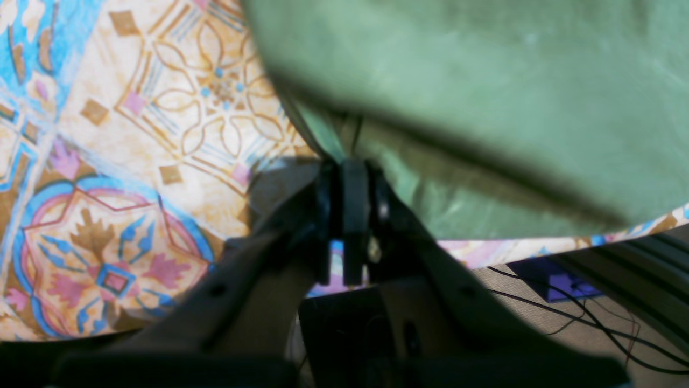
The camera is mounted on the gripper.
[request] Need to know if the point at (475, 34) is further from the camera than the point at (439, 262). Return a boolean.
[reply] True
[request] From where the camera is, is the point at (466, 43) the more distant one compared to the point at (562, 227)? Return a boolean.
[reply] False
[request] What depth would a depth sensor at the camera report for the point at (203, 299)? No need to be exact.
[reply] I'd say 60 millimetres.
